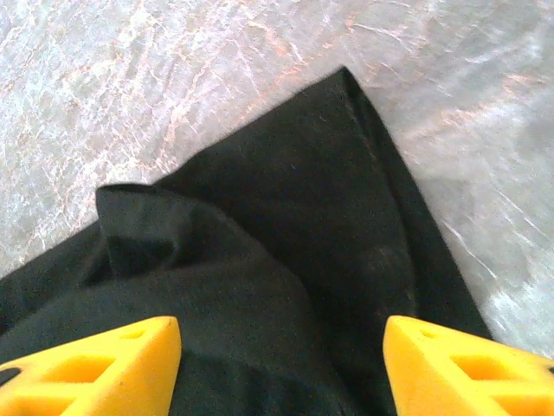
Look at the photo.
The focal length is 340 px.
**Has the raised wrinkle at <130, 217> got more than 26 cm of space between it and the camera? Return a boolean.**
False

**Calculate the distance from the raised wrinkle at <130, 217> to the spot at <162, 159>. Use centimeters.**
5.3 cm.

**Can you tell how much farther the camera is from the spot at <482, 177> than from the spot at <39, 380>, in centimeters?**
6.5 cm.

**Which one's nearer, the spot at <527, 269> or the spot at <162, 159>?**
The spot at <527, 269>.

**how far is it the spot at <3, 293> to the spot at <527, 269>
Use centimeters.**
29.3 cm.

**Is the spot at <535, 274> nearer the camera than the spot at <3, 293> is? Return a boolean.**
True

